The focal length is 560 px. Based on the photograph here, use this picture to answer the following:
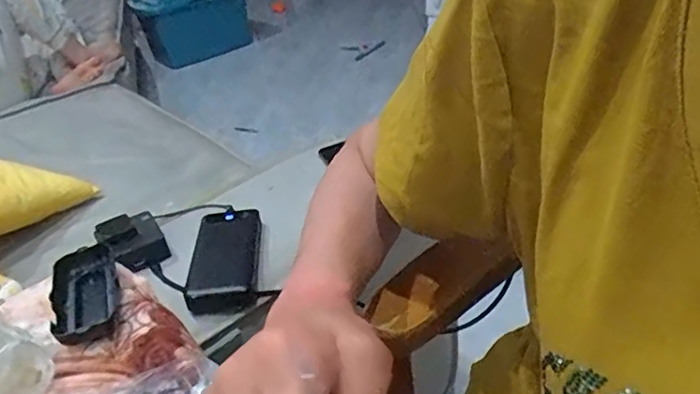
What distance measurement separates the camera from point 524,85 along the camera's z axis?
10.30 inches

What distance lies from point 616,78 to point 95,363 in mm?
420

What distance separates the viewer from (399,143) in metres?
0.353

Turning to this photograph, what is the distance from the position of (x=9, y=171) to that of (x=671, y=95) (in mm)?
1128

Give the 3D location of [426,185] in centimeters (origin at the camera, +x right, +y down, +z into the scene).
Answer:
(4.6, -0.7, 34.1)

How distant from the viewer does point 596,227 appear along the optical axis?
8.67 inches

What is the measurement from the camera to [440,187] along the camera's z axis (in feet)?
1.111

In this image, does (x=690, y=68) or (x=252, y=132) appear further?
(x=252, y=132)

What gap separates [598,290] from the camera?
21.9cm

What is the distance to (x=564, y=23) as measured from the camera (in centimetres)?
22.6

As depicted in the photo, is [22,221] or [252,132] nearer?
[22,221]

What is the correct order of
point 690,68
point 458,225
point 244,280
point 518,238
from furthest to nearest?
point 244,280
point 458,225
point 518,238
point 690,68

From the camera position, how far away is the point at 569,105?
0.754ft

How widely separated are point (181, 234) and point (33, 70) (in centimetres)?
174.6

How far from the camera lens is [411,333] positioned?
410 mm

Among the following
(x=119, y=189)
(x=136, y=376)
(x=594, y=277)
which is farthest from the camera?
(x=119, y=189)

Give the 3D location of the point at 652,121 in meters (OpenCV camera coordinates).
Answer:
(0.107, -0.027, 0.198)

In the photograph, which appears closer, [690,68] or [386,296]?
[690,68]

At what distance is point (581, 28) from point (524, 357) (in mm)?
273

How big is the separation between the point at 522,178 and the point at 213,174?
1.036 metres

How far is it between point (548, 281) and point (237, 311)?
42.0 centimetres

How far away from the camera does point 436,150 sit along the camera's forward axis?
0.319 m

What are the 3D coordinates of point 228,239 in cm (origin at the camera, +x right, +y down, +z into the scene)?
(-14.4, 5.1, 66.4)
